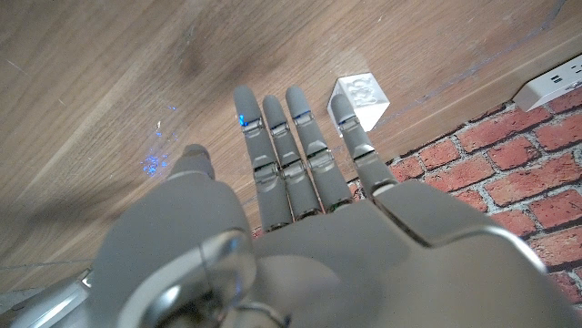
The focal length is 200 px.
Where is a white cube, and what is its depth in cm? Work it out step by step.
Pixel: (360, 97)
Edge pixels: (344, 78), (369, 129)
Apparent span = √((369 - 344)² + (129 - 78)²) = 57 px
Real span ≈ 7.5 cm
Depth = focal length × real span / apparent span = 200 × 7.5 / 57 = 26.3 cm
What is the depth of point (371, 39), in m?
0.236
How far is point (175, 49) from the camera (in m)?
0.178
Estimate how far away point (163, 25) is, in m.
0.161
